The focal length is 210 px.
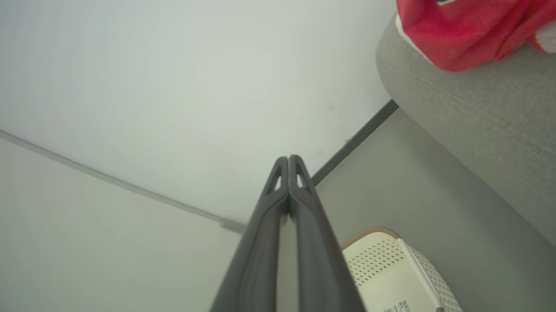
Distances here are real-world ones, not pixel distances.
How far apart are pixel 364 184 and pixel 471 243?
344 millimetres

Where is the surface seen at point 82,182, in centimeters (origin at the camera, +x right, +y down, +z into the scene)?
(-83.3, 4.0, 88.1)

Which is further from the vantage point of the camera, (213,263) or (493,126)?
(213,263)

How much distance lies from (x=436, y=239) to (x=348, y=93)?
509mm

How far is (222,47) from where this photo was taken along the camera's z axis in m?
0.627

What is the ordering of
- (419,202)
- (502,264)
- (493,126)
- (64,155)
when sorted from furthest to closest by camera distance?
1. (64,155)
2. (419,202)
3. (502,264)
4. (493,126)

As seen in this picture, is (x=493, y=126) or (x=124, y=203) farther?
(x=124, y=203)

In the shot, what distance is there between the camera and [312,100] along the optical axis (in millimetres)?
743

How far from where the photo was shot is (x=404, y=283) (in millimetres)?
503

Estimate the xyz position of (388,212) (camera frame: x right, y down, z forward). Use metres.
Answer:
(0.325, 0.120, 0.637)

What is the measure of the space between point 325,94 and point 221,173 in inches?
20.74

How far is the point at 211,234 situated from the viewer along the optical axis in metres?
1.080

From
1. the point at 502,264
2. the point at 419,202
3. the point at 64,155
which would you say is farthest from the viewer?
the point at 64,155

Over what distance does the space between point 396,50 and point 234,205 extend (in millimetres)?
906

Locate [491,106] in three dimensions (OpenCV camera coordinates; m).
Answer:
(0.196, -0.061, 0.191)

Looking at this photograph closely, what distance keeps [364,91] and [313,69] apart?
0.648 ft

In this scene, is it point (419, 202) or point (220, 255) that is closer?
point (419, 202)

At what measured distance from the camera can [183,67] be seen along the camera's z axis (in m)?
0.657

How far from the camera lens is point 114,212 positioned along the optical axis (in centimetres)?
87.7

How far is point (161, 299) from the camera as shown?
0.760 m

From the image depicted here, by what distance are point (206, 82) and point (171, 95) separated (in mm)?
131

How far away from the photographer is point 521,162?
176mm

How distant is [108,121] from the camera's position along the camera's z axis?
0.759m
